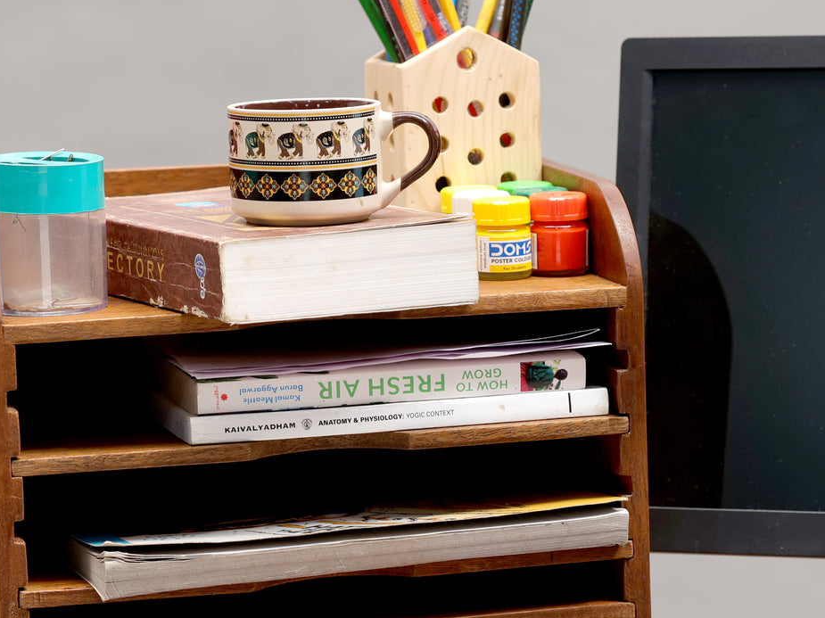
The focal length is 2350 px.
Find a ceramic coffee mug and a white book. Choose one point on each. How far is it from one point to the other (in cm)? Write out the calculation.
Ceramic coffee mug: pixel (316, 159), depth ≈ 113.0 cm
White book: pixel (334, 546), depth ≈ 113.4 cm
Gap across the image ≈ 18.6 cm
Depth gap = 113.4 - 113.0 = 0.4 cm
Distance = √(gap across the image² + depth gap²) = √(18.6² + 0.4²) = 18.6 cm
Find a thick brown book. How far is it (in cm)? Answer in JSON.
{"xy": [284, 260], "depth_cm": 109.3}
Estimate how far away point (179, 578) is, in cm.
111.2
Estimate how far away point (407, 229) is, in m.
1.114
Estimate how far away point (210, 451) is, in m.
1.126
